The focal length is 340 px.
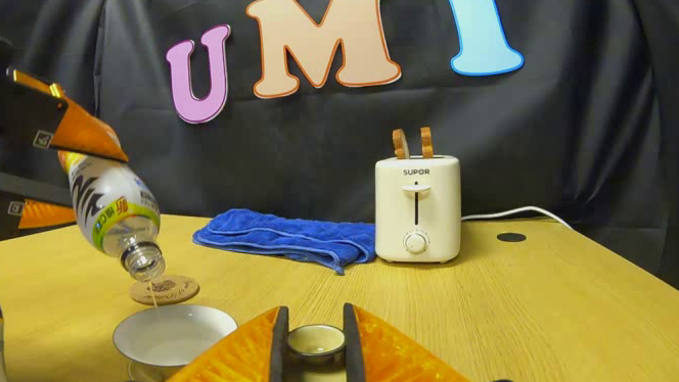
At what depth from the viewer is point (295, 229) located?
0.584m

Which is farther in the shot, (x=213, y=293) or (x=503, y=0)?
(x=503, y=0)

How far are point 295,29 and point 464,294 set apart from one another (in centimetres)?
80.4

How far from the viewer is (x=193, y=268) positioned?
1.550ft

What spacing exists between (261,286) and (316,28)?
2.372ft

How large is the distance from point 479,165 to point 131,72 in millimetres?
1196

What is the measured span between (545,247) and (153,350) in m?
0.557

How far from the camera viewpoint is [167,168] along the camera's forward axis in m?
0.957

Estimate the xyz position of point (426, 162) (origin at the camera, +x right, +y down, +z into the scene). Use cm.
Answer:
(12.4, -4.4, 44.6)

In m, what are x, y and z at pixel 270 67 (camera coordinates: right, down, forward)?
(-0.183, -0.374, 0.802)

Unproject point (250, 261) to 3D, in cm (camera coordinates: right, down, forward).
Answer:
(-14.5, 13.5, 51.1)

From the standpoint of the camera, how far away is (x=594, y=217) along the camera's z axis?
0.572 metres

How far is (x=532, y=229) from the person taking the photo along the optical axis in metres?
0.577

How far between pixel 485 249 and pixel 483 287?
0.503ft

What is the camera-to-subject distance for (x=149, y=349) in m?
0.169

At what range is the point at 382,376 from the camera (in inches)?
3.48

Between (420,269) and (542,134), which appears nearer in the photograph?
(420,269)

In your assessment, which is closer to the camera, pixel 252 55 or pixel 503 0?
pixel 503 0

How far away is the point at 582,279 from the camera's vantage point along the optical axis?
323 millimetres

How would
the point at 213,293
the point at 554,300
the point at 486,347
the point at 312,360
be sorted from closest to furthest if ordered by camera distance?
1. the point at 312,360
2. the point at 486,347
3. the point at 554,300
4. the point at 213,293

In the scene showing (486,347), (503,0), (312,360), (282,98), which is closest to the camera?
(312,360)

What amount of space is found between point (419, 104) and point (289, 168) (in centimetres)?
37.9

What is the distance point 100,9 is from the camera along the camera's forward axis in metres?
0.934
